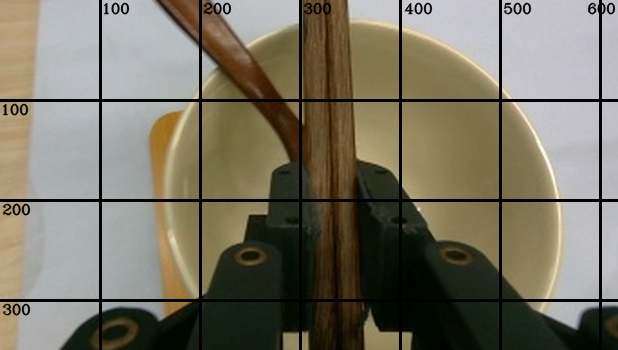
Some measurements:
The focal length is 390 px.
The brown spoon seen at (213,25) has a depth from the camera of 12 cm.
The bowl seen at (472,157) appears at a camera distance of 15 cm.
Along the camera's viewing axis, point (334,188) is 10 cm out.
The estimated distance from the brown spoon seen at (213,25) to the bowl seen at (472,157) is 10 cm.
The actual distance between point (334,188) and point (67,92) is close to 17 cm.
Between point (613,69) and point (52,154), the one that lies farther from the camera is point (613,69).
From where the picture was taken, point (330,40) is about 11 cm away.
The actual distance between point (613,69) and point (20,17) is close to 36 cm.
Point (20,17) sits 23 cm from the camera.
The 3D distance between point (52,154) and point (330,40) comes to 15 cm.
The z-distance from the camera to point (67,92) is 19 cm.
